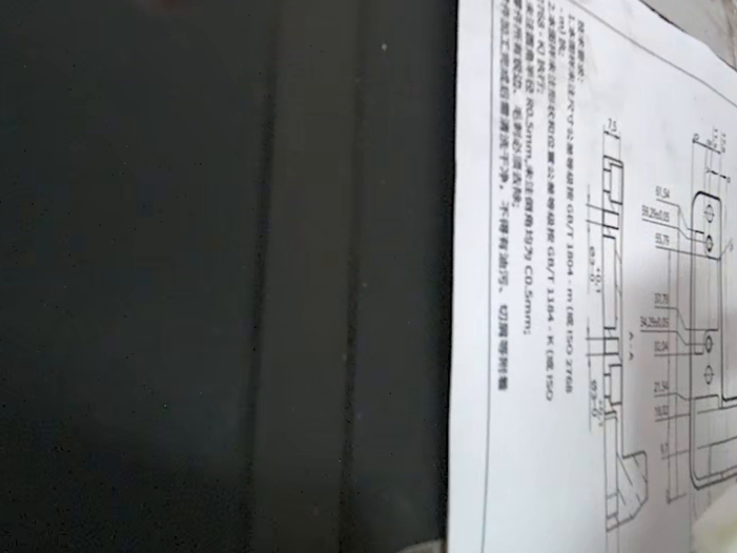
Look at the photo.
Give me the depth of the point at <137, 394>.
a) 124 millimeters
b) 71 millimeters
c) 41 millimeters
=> b
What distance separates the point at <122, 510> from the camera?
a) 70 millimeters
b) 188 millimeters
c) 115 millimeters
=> a
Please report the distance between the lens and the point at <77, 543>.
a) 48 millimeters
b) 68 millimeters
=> b
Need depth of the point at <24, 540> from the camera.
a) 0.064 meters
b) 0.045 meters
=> a
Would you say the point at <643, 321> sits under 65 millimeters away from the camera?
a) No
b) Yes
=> a
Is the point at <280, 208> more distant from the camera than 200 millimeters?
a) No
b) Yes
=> a
